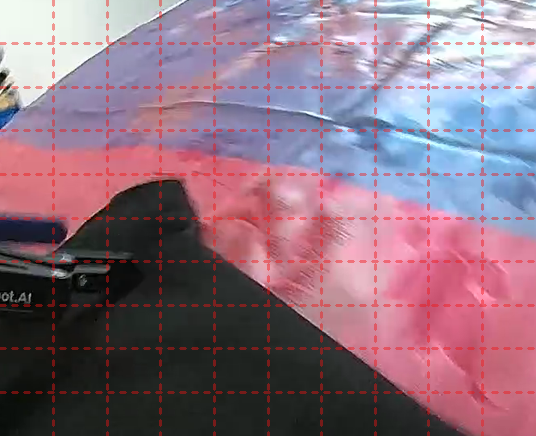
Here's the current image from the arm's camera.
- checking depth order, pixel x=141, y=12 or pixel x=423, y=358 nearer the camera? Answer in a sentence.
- Pixel x=423, y=358 is nearer the lens.
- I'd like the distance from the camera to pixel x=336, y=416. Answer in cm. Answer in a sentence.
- The depth is 14.1 centimeters.
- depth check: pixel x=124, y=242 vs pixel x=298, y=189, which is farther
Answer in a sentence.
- It would be pixel x=298, y=189.
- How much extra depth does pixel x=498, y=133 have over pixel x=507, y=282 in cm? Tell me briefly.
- 9.9 centimeters.
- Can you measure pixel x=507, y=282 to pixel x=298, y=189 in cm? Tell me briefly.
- Somewhere around 15.6 centimeters.
